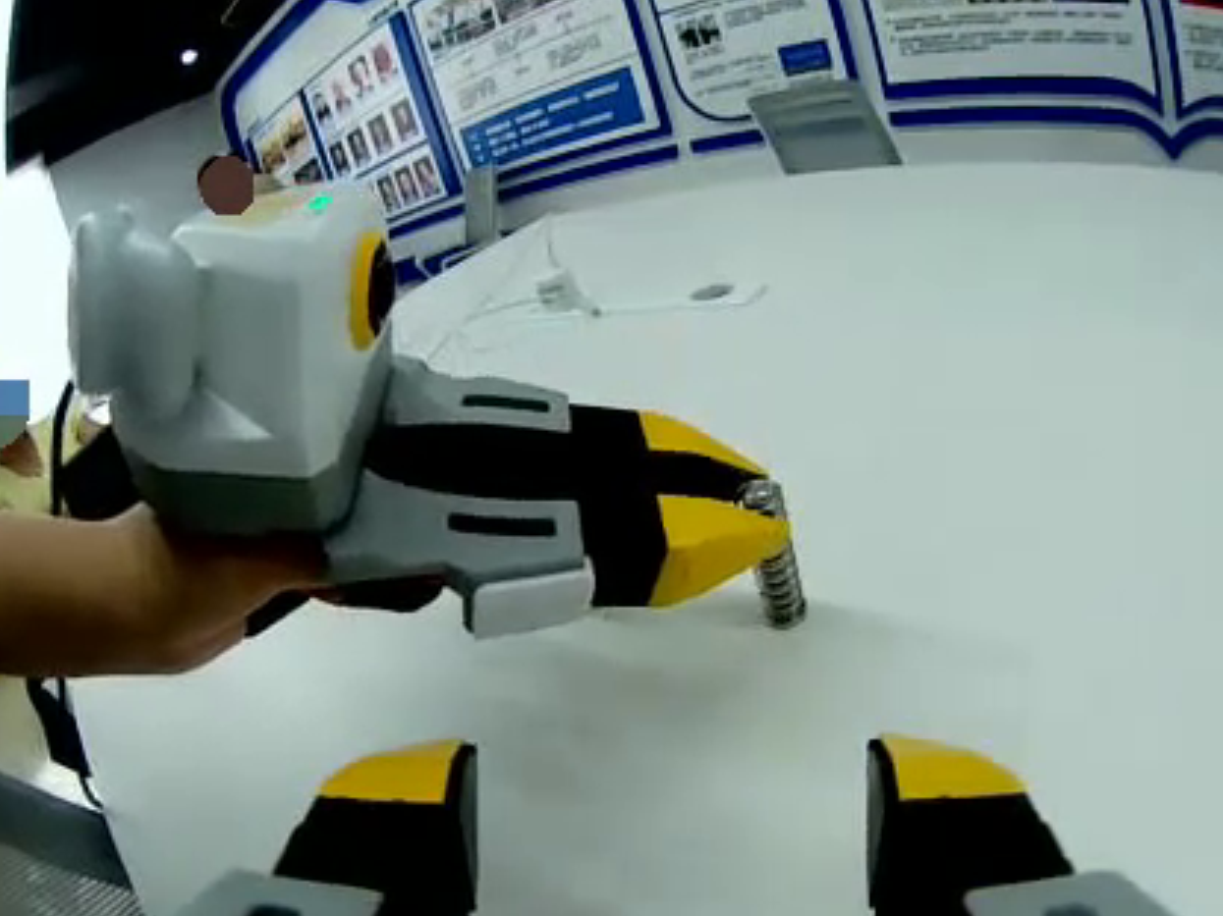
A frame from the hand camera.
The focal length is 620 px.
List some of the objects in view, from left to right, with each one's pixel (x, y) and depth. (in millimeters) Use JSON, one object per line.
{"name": "blue white poster board", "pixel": [284, 145], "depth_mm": 3167}
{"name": "blue white poster board", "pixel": [372, 119], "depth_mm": 2749}
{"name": "white power adapter", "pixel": [561, 290], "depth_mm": 594}

